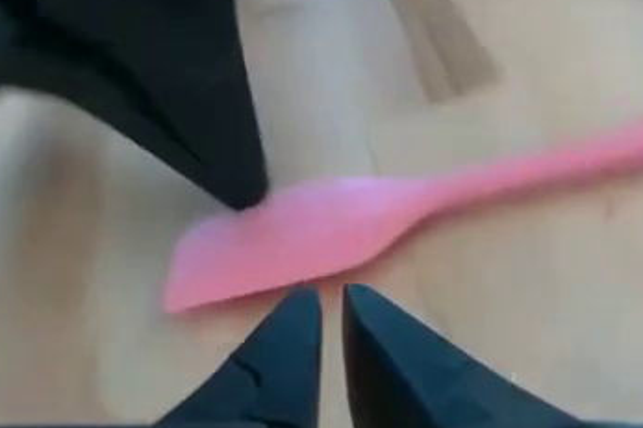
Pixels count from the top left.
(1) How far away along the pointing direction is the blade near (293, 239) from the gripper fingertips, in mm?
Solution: 49
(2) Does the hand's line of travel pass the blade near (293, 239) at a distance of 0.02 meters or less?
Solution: yes
